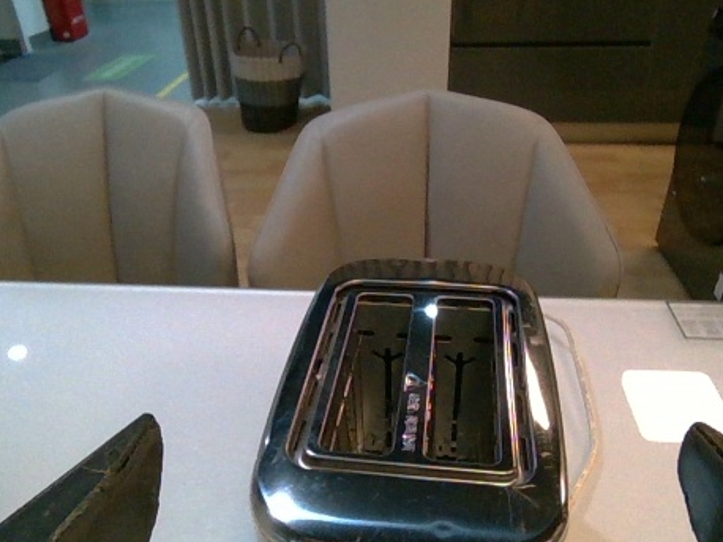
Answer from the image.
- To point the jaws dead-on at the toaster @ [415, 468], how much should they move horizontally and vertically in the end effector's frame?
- right by 15 millimetres and down by 151 millimetres
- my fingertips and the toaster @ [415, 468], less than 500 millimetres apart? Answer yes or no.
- yes
